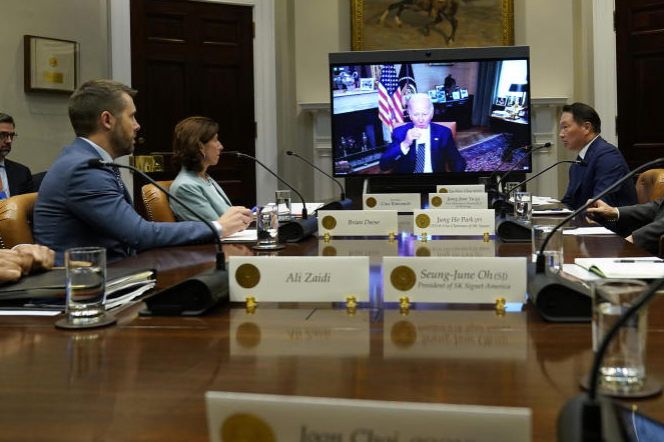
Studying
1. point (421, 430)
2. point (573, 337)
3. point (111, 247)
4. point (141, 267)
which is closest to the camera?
point (421, 430)

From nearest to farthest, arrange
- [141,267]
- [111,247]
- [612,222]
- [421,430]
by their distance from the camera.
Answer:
[421,430] < [141,267] < [111,247] < [612,222]

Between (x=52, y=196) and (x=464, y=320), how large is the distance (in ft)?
5.81

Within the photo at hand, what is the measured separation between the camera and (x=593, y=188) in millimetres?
4854

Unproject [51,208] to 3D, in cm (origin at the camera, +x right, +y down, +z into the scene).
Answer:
(-96, -4, 271)

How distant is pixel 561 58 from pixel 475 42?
2.64 ft

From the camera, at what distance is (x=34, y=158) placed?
19.1ft

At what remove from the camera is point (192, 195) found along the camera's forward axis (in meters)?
3.80

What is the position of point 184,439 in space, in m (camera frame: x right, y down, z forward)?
(-0.16, 0.23, 0.85)

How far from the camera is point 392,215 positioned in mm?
2774

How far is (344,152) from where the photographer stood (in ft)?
22.5

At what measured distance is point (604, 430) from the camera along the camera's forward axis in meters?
0.69

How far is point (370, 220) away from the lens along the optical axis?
9.20ft

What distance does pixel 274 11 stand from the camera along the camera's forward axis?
735 centimetres

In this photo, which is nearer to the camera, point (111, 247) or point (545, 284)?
point (545, 284)

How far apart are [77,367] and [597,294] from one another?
769 mm

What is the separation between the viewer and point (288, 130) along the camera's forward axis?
741 centimetres

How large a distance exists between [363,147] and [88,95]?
407 centimetres

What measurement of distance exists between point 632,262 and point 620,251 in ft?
1.39

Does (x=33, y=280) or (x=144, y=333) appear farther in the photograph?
(x=33, y=280)

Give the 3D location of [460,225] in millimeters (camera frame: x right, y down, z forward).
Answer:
(469, 16, 2821)

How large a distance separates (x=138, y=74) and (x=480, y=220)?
15.5ft

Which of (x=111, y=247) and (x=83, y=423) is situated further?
(x=111, y=247)
